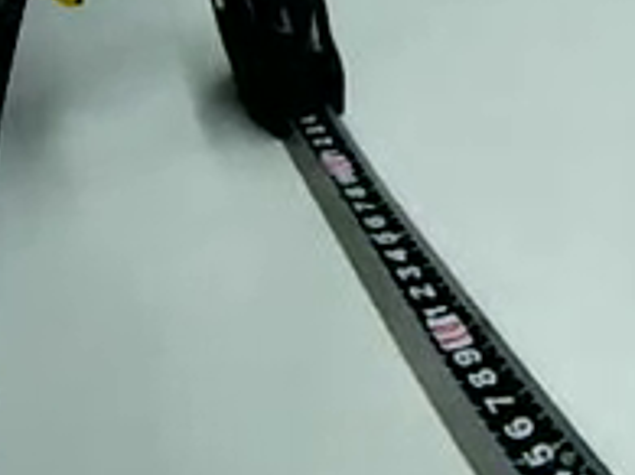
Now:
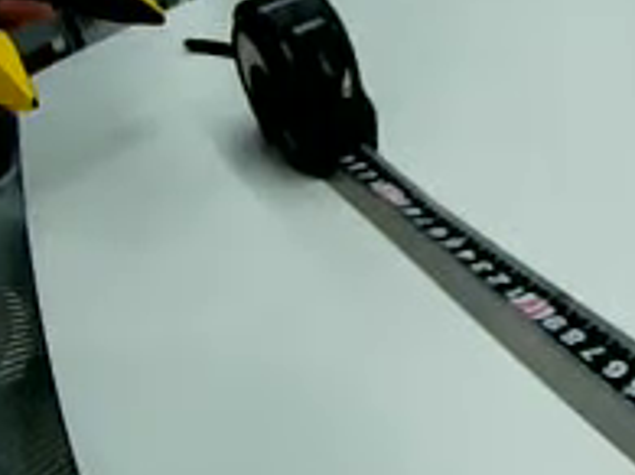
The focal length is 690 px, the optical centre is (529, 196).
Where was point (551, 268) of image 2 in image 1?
[491, 282]
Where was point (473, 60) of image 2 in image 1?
[476, 17]
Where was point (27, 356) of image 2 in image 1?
out of view
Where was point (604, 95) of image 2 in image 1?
[606, 78]
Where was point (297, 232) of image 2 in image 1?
[241, 196]
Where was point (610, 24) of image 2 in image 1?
out of view
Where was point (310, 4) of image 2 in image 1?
out of view
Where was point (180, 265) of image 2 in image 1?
[121, 216]
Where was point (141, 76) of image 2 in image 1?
out of view
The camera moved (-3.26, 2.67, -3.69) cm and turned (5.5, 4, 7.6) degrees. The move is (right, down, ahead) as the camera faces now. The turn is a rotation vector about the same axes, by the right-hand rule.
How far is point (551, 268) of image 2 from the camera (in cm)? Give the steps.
Match in image 1: (491, 282)
Lens distortion: small
Corrected for the turn = (491, 282) rotated by (-5.5, -4, -7.6) degrees = (458, 358)
Disparity in x = 458 - 551 = -93 px
Pixels from centre = 458 - 529 = -71 px
Depth = (focal length * move right - pixels from centre * move ahead) / disparity = (690 * (-3.26) - (-71) * (-3.69)) / (-93) = (-2249.4 - 261.99) / (-93) = -2511.39 / (-93) = 27.0 cm
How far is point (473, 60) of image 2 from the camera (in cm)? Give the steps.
Match in image 1: (476, 17)
Lens distortion: small
Corrected for the turn = (476, 17) rotated by (-5.5, -4, -7.6) degrees = (410, 96)
Disparity in x = 410 - 473 = -63 px
Pixels from centre = 410 - 529 = -119 px
Depth = (focal length * move right - pixels from centre * move ahead) / disparity = (690 * (-3.26) - (-119) * (-3.69)) / (-63) = (-2249.4 - 439.11) / (-63) = -2688.51 / (-63) = 42.7 cm
